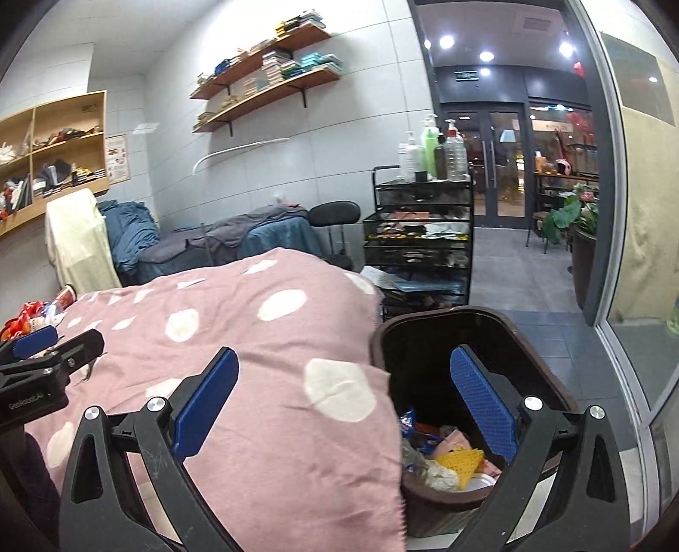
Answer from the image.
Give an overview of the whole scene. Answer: The room has pale tiled walls with wooden shelves holding stacks of folded items, and a pink spotted cloth covers a large surface in the foreground. A dark bin with trash stands beside it, with a black shelved trolley behind. On the right, an opening leads to another area with dark double doors and a potted plant.
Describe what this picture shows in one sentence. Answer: A robot gripper with blue pads is in a tiled room, in front of a surface covered with a pink, white-spotted cloth and an open bin with some trash in it.
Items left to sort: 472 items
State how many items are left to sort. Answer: There are 472 items left to sort.
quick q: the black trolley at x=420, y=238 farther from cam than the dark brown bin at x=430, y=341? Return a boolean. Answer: True
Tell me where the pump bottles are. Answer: The pump bottles are on top of the black shelved trolley.
